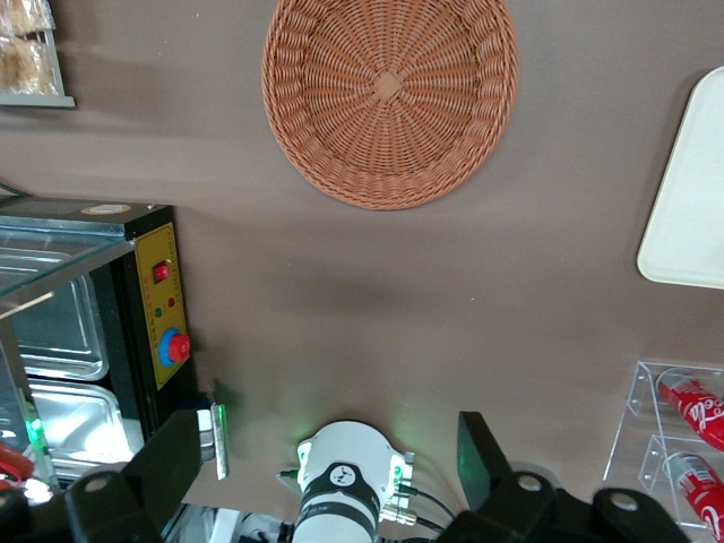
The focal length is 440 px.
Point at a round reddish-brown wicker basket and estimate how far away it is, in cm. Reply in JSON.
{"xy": [390, 93], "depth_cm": 54.3}
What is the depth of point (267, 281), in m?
0.67
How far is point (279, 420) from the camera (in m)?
0.77
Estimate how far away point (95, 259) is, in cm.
48.2
